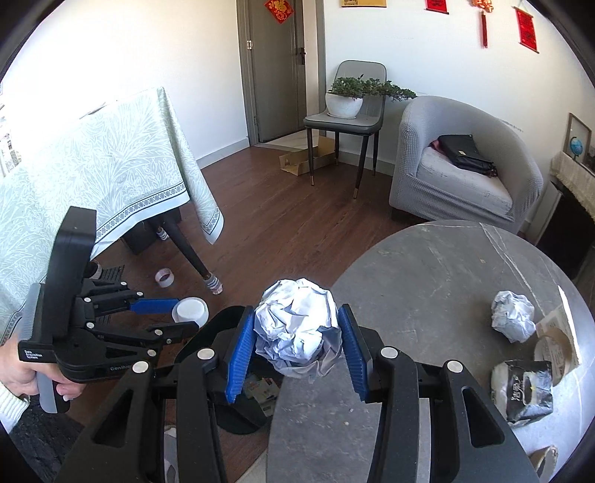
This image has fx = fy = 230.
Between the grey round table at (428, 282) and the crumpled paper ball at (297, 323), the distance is 15.5 centimetres.
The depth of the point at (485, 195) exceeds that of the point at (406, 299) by 50.8 centimetres.
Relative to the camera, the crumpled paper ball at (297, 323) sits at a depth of 9.8 centimetres.
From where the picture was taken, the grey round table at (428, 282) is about 19.1 centimetres away.
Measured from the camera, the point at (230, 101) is 171.7 centimetres away.
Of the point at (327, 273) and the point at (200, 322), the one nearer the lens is the point at (200, 322).
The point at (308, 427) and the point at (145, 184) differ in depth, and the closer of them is the point at (308, 427).
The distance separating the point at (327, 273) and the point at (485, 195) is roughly 76.3 centimetres.
